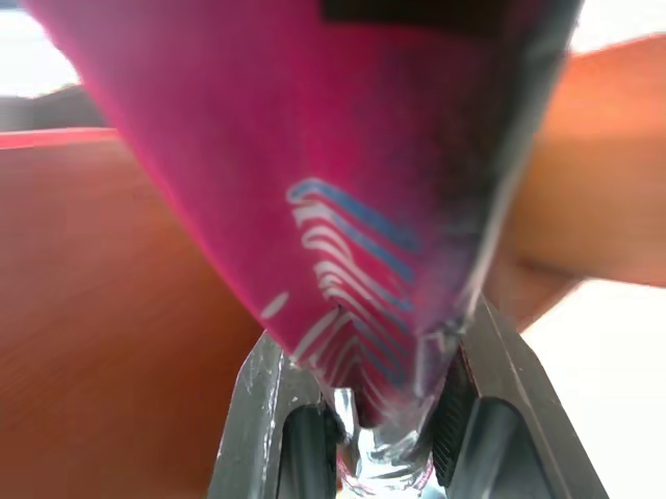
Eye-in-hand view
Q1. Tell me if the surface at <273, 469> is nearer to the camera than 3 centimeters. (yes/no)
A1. No.

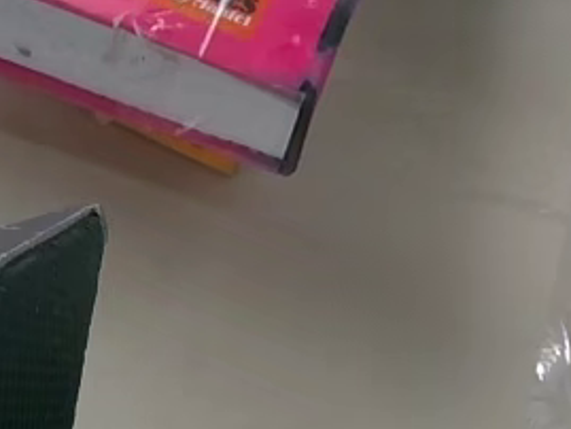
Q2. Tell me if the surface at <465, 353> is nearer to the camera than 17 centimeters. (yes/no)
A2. No.

